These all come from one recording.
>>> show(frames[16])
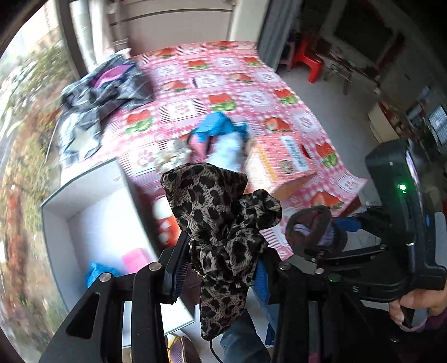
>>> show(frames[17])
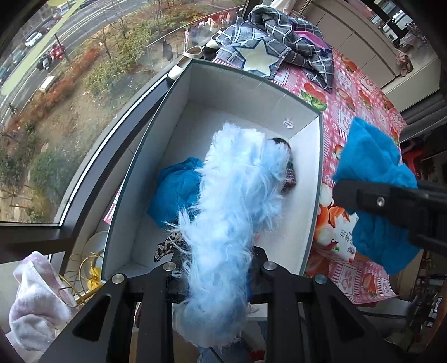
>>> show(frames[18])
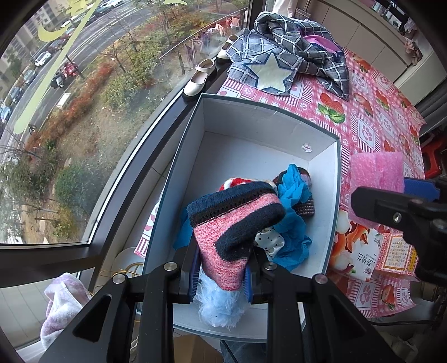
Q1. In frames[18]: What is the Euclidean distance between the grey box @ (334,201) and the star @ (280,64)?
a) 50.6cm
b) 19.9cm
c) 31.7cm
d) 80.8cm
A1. c) 31.7cm

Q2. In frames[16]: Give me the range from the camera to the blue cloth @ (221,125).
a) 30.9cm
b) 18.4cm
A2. a) 30.9cm

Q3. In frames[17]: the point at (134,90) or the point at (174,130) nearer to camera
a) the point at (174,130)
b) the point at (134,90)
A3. a) the point at (174,130)

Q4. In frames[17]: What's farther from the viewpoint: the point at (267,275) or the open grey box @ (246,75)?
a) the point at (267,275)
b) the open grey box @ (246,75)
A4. b) the open grey box @ (246,75)

